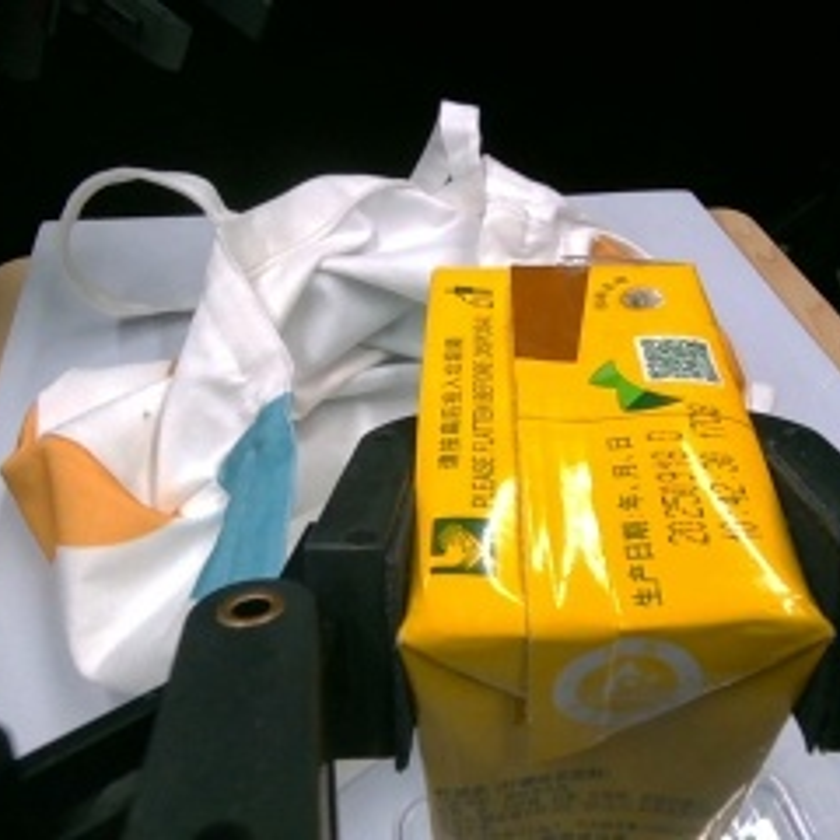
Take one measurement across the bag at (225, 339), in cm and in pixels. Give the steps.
Actual size ~ 31.9 cm
Opposite edges: (25, 518), (477, 115)
Apparent size = sqrt((477 - 25)**2 + (518 - 115)**2) = 606 px
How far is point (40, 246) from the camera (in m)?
0.508
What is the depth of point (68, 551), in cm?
30.3
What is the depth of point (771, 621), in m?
0.063
